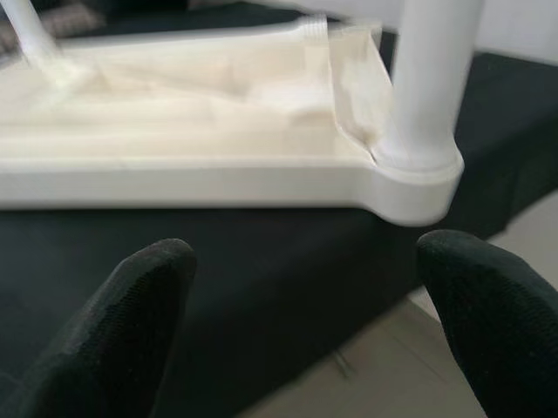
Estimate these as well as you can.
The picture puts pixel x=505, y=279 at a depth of 0.070 metres.
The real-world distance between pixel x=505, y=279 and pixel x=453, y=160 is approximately 0.154 metres.
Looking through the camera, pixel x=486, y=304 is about 0.072 metres away.
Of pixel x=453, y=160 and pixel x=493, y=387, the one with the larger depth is pixel x=453, y=160.
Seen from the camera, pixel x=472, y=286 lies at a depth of 0.077 metres.
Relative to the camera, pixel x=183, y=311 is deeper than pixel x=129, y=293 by 0.021 metres.
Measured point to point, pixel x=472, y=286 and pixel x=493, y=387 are 0.020 metres apart.
